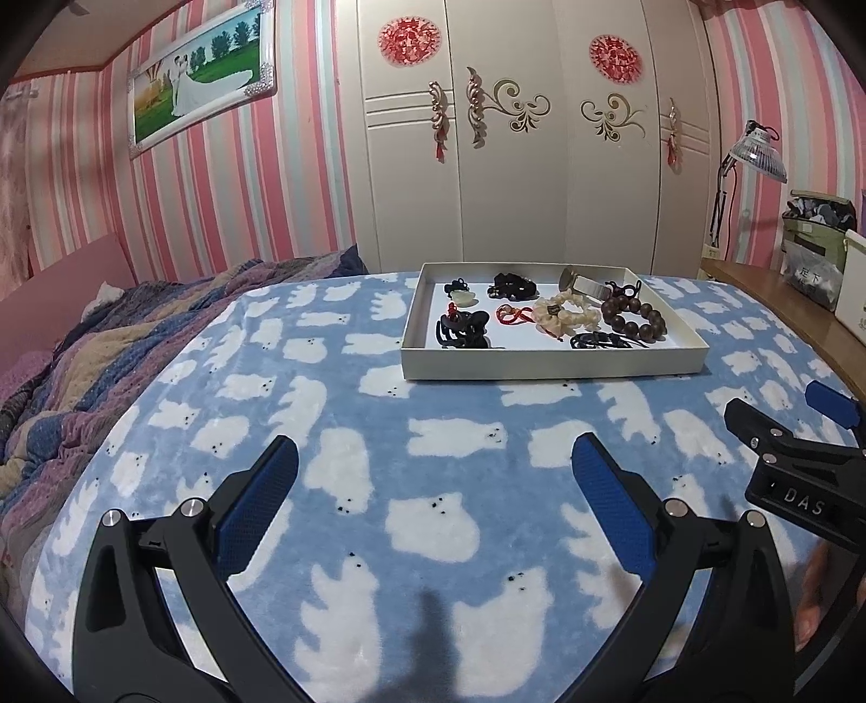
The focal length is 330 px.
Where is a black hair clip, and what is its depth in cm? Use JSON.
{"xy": [512, 286], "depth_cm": 43.9}
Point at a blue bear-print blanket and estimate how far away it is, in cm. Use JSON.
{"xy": [434, 555], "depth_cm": 16.8}
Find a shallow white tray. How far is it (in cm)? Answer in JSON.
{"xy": [521, 352], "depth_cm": 28.3}
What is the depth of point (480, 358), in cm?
28.9
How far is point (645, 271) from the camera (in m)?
1.160
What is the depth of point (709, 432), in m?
0.213
